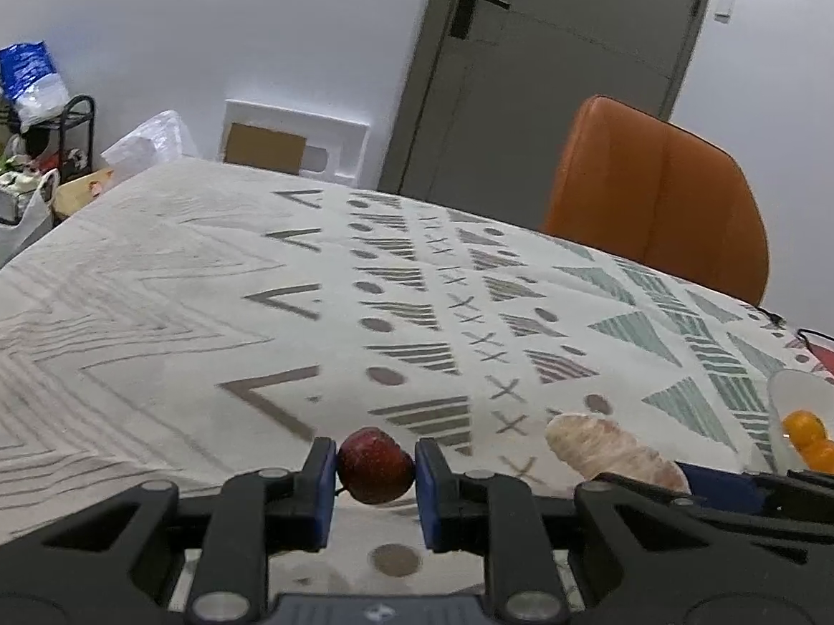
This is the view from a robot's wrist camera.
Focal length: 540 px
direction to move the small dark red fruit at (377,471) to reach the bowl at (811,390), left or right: right
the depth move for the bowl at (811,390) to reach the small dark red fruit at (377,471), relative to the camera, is closer
